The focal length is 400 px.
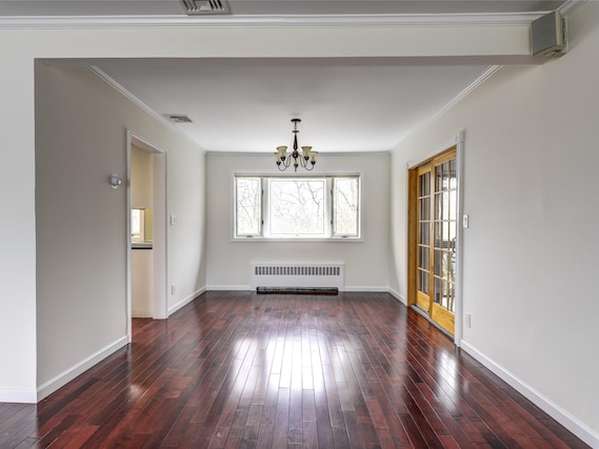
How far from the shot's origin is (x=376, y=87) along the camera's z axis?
373 cm

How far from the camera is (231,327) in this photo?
4.55 meters

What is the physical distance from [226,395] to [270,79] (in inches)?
101

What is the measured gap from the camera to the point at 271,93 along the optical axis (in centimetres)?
382

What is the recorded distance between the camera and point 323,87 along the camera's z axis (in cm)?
370

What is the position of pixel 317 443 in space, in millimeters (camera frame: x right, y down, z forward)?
(97, 1198, 2183)

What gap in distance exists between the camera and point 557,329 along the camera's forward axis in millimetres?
2515

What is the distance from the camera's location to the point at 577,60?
7.73 feet

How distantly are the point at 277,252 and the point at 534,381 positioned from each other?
4778 mm

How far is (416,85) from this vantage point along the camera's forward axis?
145 inches

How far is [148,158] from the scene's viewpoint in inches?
209

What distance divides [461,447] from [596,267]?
1214mm

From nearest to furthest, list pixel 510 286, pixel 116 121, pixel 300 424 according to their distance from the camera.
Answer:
pixel 300 424, pixel 510 286, pixel 116 121

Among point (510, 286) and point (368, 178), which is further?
point (368, 178)

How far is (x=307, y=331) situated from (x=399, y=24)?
3118 mm

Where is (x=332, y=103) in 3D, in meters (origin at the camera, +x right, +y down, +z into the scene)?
(0.34, -1.27, 4.18)

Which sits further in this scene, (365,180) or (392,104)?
(365,180)

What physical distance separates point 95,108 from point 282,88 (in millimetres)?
1641

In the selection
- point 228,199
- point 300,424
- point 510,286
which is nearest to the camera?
point 300,424

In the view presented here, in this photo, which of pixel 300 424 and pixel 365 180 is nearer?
pixel 300 424

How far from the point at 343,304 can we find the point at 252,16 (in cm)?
437

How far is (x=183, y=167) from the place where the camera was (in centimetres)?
570

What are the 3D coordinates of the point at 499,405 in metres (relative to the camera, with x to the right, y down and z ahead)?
(1.33, 1.20, 2.69)
